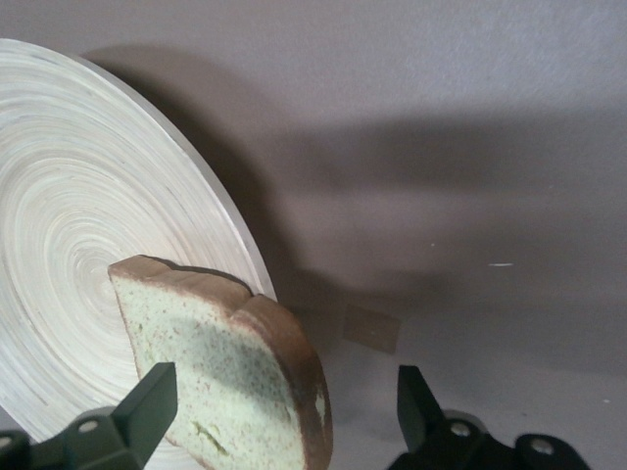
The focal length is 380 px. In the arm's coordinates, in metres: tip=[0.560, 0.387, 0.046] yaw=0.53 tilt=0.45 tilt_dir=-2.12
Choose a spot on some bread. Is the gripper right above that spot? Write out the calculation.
Bread: at (256, 410)
Where the gripper would land: (291, 374)
Gap right in the image ≈ -0.013 m
Gap up in the image ≈ -0.016 m
Image right, in the arm's axes = (cos(yaw), sin(yaw)) = (cos(0.53), sin(0.53)) = (0.863, 0.506)
Image up, in the arm's axes = (-sin(yaw), cos(yaw)) = (-0.506, 0.863)
Move = gap right · image right + gap up · image up = -0.013 · (0.863, 0.506) + (-0.016) · (-0.506, 0.863) = (-0.003, -0.020) m
New position = tip + move = (0.560, 0.387) + (-0.003, -0.020) = (0.557, 0.367) m
Distance to move = √((-0.003)² + (-0.020)²) = 0.02022 m
Lined up (within 0.02 m)? 0.02022 ≥ 0.02, so no
